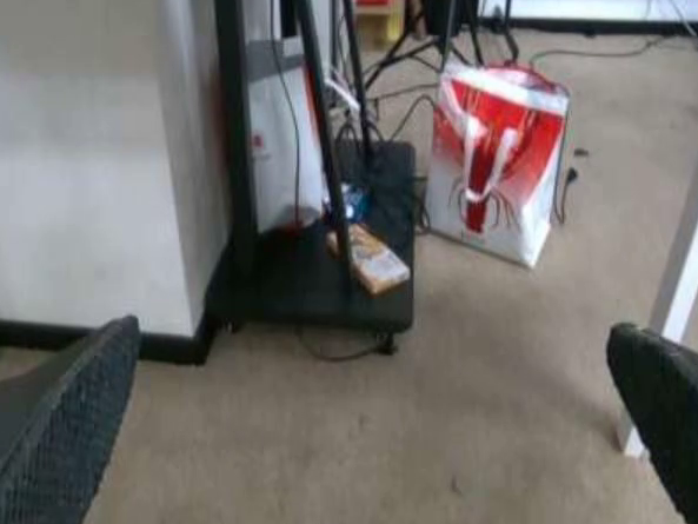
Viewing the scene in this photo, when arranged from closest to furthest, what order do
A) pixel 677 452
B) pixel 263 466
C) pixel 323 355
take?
pixel 677 452, pixel 263 466, pixel 323 355

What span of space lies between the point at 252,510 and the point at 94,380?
0.817 meters

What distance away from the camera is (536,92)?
126.1cm

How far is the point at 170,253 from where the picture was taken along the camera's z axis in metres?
0.997

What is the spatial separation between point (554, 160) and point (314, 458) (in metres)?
0.755

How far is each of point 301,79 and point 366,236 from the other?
28.2 centimetres

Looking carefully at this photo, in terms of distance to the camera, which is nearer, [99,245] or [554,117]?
[99,245]

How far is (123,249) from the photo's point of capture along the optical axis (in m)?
1.001

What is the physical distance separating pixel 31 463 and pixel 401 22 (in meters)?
2.583

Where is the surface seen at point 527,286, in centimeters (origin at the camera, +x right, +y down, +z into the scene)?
(39.8, 4.4, 129.5)

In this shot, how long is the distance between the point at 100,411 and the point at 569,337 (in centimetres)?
118.4

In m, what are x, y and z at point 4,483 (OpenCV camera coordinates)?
(-0.044, 0.021, 0.069)

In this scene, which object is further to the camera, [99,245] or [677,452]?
[99,245]

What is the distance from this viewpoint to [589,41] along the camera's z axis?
2708 mm

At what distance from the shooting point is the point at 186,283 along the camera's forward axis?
102.2cm

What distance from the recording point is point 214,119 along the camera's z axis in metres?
1.120

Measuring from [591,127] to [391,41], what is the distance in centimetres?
89.0

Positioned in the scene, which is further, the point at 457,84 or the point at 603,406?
the point at 457,84

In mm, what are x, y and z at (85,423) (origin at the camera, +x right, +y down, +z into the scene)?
(-43, 20, 89)

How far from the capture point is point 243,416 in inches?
39.01

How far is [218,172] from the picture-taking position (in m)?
1.166

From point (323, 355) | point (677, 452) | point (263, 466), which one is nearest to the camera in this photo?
point (677, 452)

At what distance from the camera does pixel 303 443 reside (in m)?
0.950
